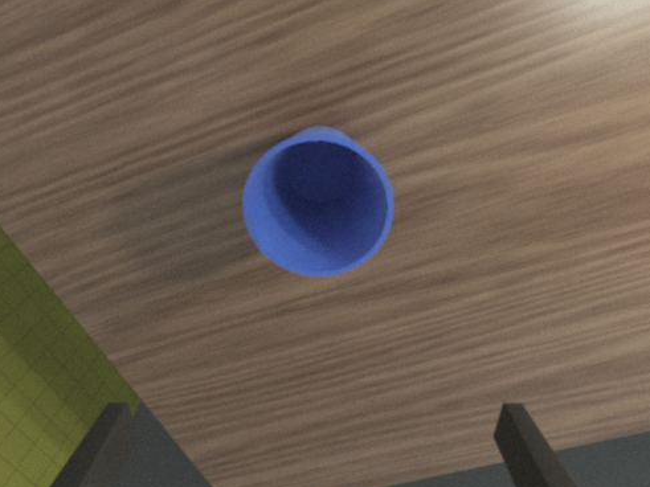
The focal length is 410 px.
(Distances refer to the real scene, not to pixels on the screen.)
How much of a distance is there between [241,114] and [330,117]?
0.058m

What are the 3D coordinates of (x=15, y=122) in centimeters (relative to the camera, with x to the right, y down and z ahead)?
(-20.3, -7.9, 27.8)

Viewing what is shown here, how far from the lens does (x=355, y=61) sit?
10.23 inches

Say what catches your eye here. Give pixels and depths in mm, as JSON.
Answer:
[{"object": "cup", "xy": [318, 203], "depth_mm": 294}]

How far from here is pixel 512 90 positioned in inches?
10.47

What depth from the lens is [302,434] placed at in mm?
410

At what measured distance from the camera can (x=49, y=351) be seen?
2.036ft

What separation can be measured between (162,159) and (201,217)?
0.156 ft

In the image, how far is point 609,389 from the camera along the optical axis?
379 millimetres

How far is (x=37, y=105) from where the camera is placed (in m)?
0.273

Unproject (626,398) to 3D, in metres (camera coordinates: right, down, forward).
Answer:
(0.296, 0.153, 0.385)

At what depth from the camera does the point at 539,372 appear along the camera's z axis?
370mm

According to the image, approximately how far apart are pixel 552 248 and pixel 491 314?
0.072m

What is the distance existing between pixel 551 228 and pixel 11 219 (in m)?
0.403

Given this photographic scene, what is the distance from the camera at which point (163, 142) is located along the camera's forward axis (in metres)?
0.282
